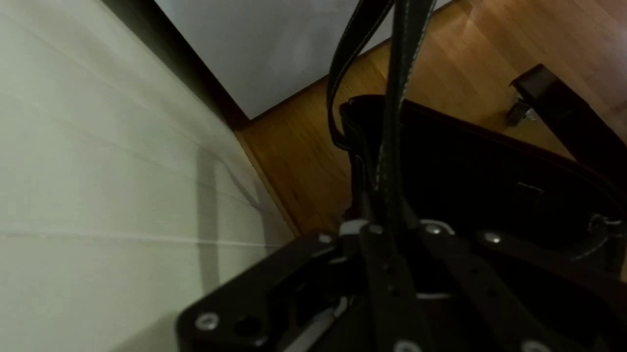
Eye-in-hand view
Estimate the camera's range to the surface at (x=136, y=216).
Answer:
Estimated at 240 mm.
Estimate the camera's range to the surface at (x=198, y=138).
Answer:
Estimated at 543 mm.
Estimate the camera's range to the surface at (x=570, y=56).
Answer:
Estimated at 919 mm.
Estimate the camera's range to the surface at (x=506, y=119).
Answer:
Estimated at 894 mm.
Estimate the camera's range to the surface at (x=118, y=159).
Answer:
Estimated at 263 mm.
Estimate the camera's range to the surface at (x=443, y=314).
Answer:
Estimated at 89 mm.
